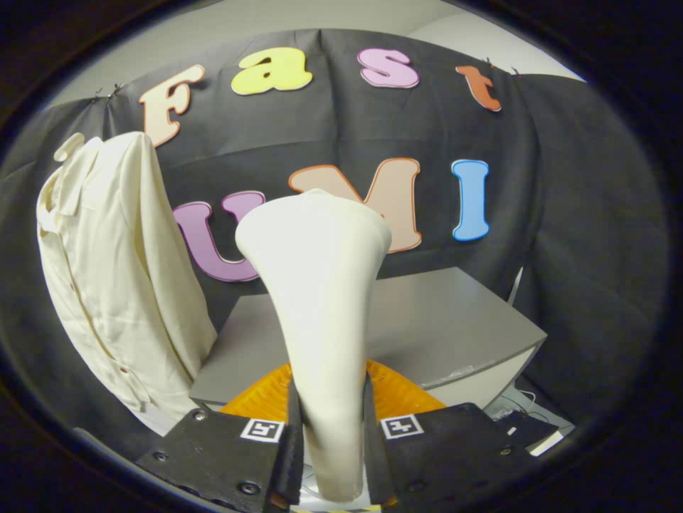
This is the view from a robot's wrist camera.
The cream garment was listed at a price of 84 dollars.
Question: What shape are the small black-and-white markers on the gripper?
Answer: Roughly square

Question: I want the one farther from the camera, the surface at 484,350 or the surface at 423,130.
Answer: Looks like the surface at 423,130.

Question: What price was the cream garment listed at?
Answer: 84 dollars

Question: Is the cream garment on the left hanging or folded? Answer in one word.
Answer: Hanging

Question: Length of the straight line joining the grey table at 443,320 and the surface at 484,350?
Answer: Around 0.111 m, point to point.

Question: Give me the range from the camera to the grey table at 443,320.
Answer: Roughly 0.366 m from the viewpoint.

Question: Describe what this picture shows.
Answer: A gripper holds a smooth white object that is wide at the top, in front of a grey box-like surface, a cream garment and a black cloth with colourful letters on it.

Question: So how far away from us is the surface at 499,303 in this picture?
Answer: Approximately 0.383 m.

